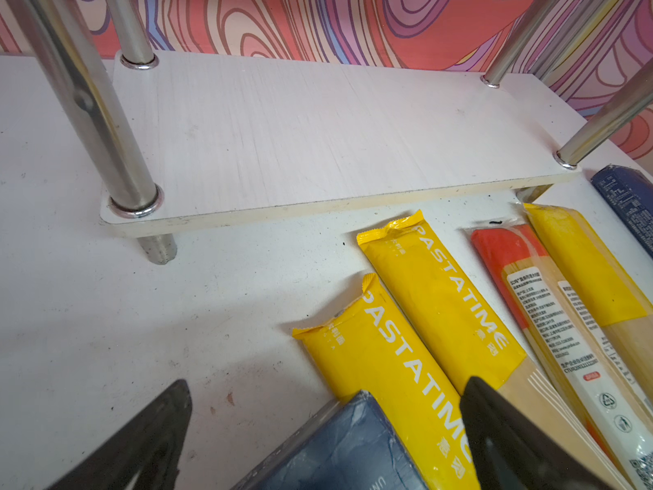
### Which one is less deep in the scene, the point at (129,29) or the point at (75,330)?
the point at (75,330)

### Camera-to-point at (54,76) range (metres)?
roughly 0.109 meters

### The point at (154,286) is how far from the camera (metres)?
roughly 0.220 meters

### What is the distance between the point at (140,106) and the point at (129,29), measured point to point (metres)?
roughly 0.061 meters

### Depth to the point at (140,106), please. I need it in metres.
roughly 0.224 meters

